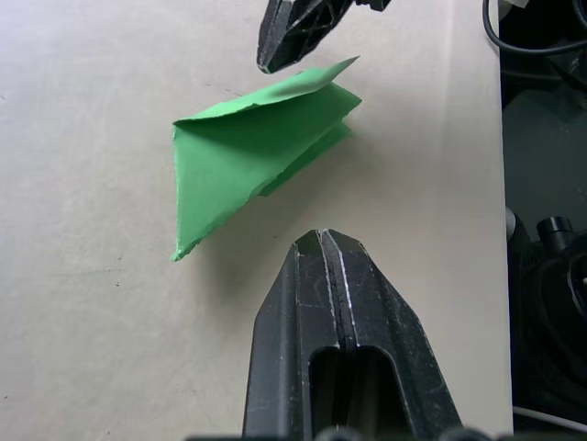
(1) Tell me the width of the green paper at (243, 146) in the real world.
Solution: ~5.0 cm
(2) Compute the depth of the green paper at (243, 146) in camera coordinates.
Solution: ~16.6 cm
